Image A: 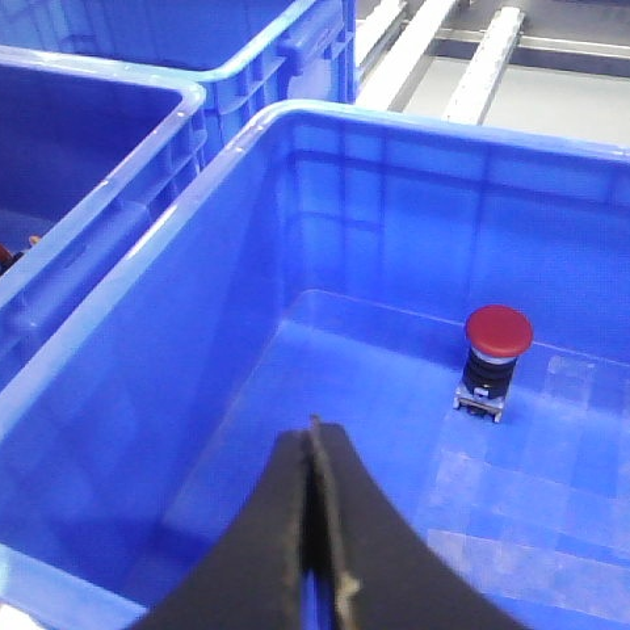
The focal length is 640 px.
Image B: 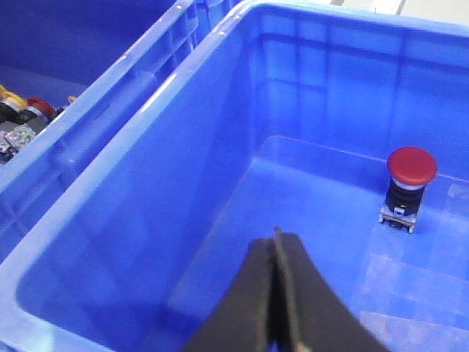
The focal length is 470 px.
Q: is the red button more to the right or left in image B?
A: Right
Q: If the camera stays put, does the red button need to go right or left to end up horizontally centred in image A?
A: Left
